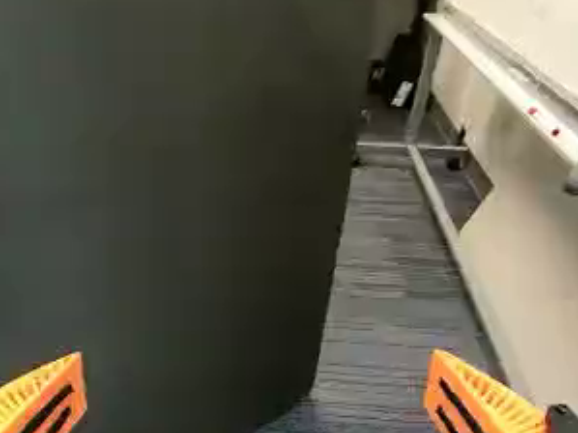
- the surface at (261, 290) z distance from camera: 86.3 centimeters
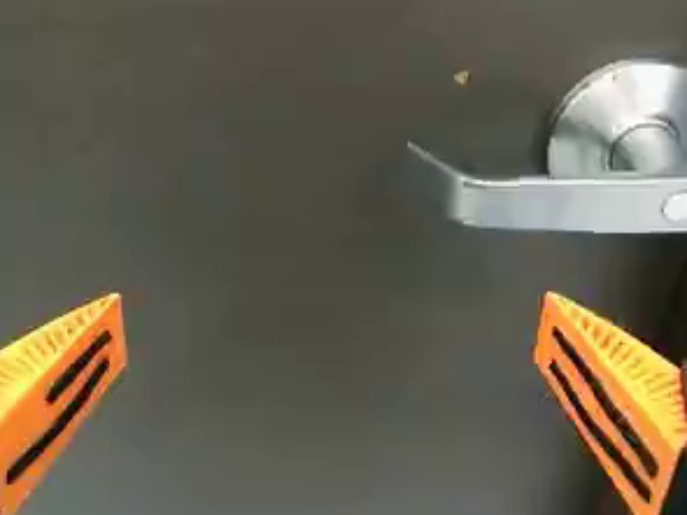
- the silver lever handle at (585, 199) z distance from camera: 24.7 centimeters
